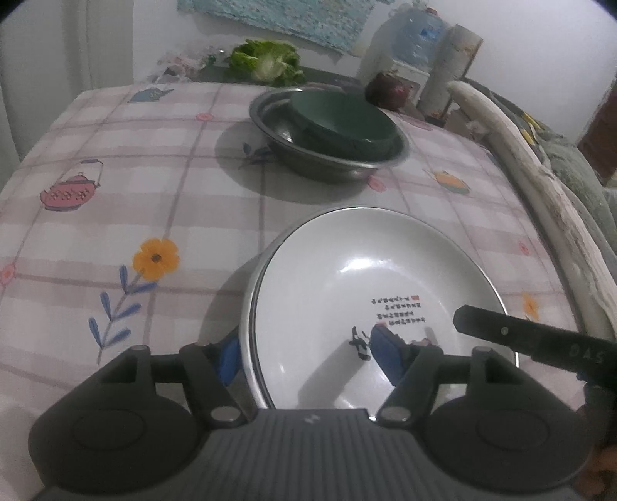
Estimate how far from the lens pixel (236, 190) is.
It's about 9.6 inches away.
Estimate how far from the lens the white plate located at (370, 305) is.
It's about 7.5 inches away.
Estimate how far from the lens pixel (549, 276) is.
It's about 11.7 inches away.
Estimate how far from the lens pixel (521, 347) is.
It's about 4.6 inches away.
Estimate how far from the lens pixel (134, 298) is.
It's about 6.5 inches away.
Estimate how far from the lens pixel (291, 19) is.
It's about 53.3 inches away.
